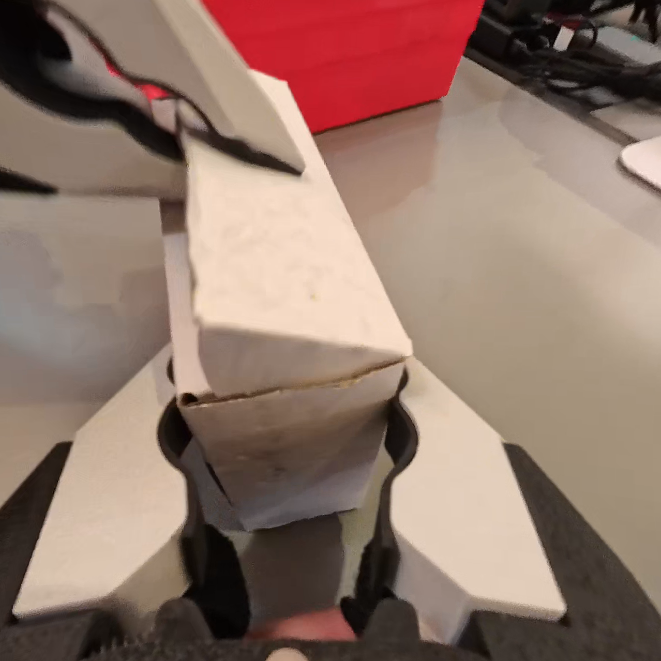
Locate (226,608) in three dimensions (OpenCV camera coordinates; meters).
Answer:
(-0.040, 0.107, 0.144)

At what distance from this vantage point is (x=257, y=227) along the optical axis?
0.10 m

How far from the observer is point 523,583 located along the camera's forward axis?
0.201ft

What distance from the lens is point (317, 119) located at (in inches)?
14.98

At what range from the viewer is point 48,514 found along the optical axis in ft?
0.22

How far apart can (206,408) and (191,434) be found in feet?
0.07

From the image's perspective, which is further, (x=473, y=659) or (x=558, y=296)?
(x=558, y=296)

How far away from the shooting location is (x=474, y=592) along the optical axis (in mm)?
59

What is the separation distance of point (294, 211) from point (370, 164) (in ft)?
0.90

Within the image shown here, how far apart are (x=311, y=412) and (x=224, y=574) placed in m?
0.10

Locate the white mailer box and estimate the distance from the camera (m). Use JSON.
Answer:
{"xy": [276, 267], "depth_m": 0.098}

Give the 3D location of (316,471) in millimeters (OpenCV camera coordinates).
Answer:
(-5, 46, 128)

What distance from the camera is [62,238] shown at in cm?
27.6

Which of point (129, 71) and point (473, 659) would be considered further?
point (129, 71)

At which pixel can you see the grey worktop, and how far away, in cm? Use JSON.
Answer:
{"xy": [550, 294], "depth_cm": 28.2}

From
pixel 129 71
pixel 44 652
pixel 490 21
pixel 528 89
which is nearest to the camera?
pixel 44 652

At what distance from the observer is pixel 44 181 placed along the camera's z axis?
0.11 meters

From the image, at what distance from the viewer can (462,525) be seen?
0.231 feet

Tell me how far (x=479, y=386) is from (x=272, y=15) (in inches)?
10.60
